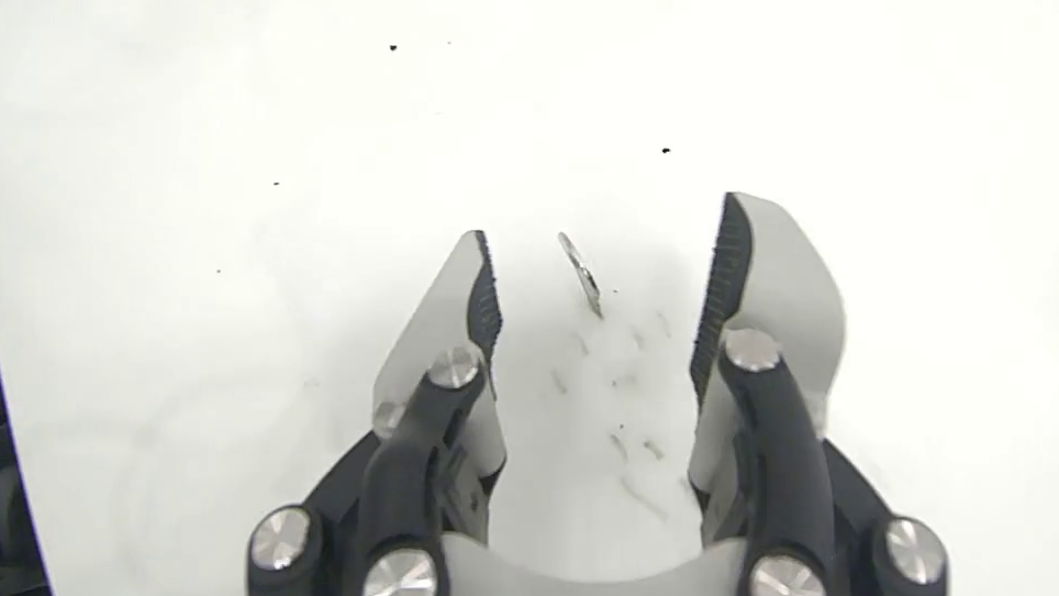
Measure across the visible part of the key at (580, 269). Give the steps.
Physical size ≈ 2.8 cm
Edges: (563, 232), (603, 317)
Apparent size = √((603 - 563)² + (317 - 232)²) = 94 px
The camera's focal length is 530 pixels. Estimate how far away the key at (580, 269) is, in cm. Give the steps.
Distance = focal length · physical size / apparent size = 530 · 2.8 / 94 = 15.8 cm
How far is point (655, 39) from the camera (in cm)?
17.6
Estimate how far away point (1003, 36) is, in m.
0.185
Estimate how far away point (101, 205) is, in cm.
15.6
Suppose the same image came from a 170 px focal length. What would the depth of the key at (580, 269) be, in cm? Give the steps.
Distance = focal length · physical size / apparent size = 170 · 2.8 / 94 = 5.1 cm
